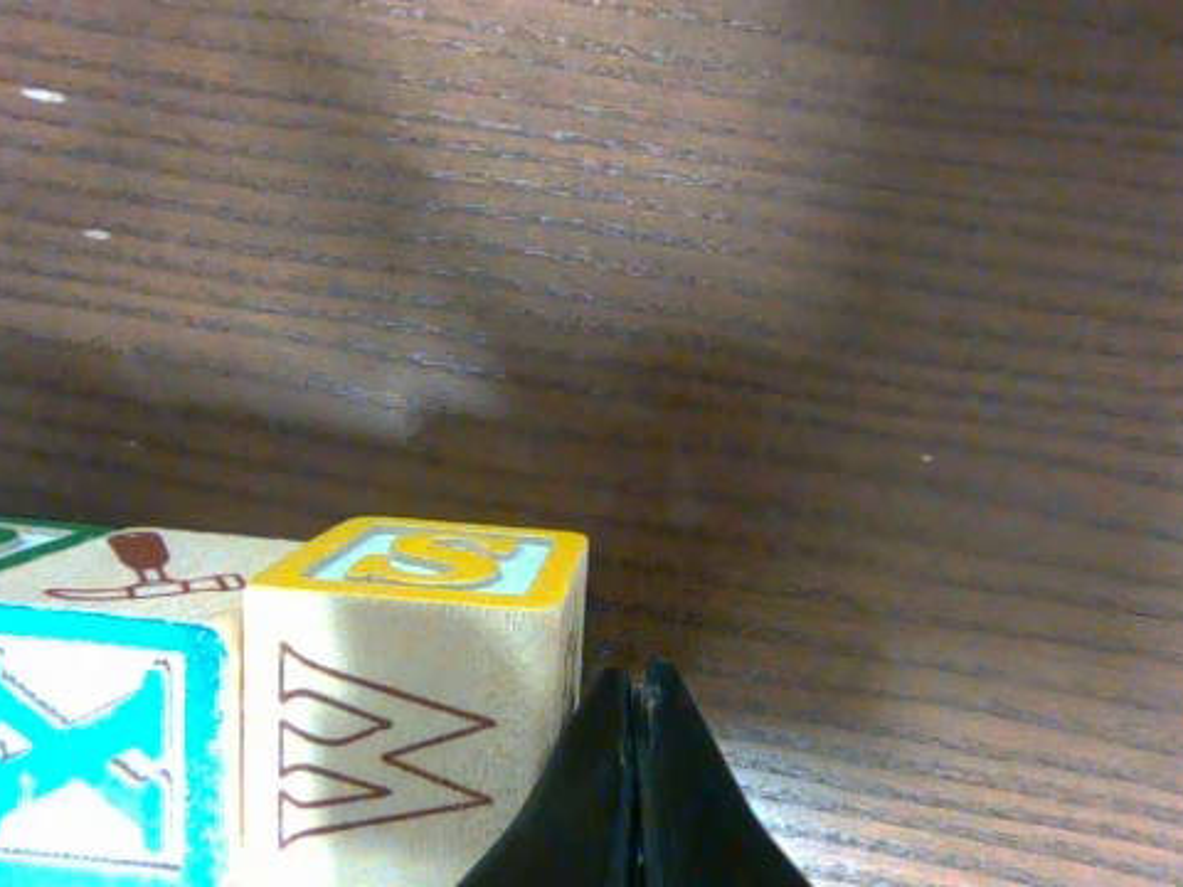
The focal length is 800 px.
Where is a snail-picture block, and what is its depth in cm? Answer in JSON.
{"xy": [417, 614], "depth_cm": 7.3}
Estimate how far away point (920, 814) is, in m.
0.102
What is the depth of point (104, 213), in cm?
9.9
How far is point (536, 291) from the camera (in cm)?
9.7
